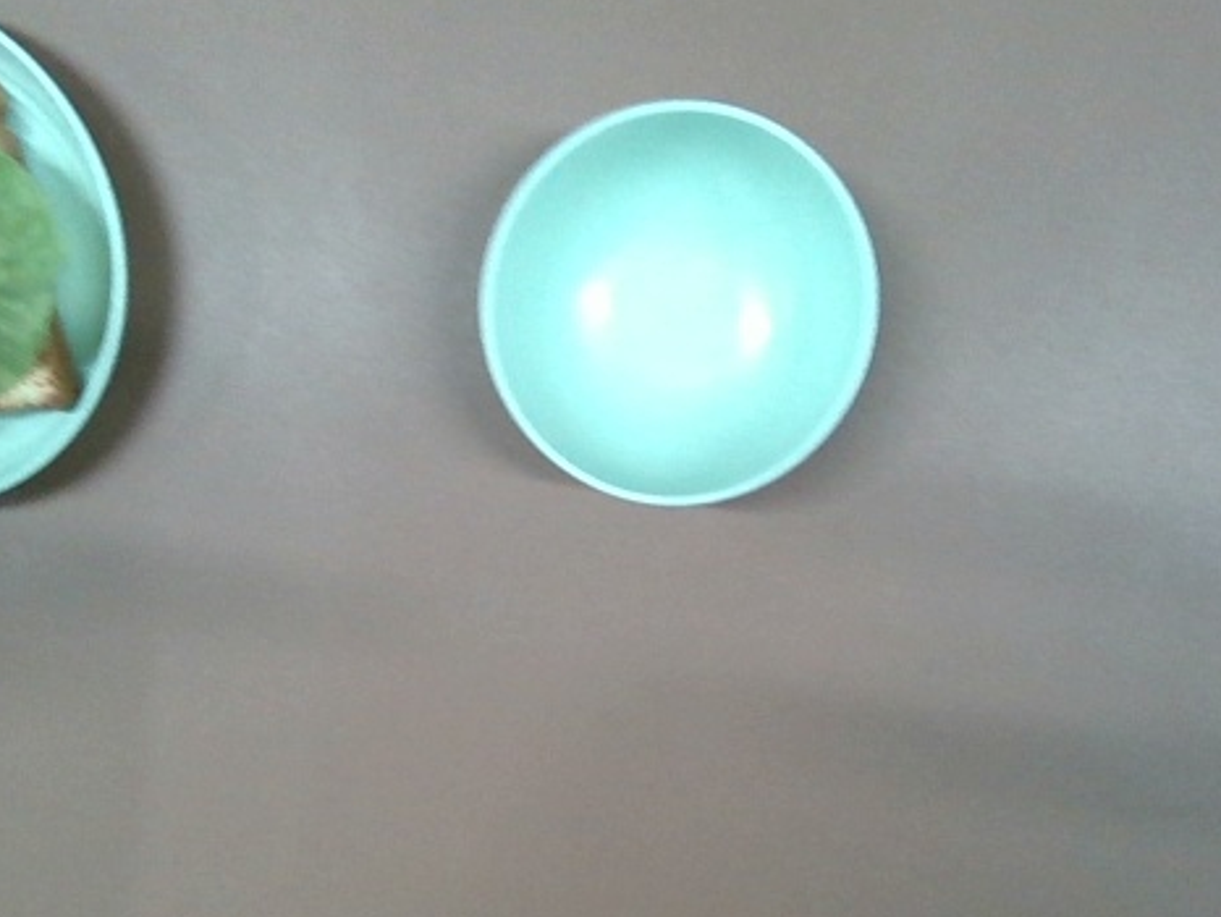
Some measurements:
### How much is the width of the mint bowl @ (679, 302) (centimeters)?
13.8 cm

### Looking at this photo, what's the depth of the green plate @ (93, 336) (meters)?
0.412 m

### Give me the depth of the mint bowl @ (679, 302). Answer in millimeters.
390 mm

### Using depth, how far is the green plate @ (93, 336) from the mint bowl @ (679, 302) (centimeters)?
23.8 cm

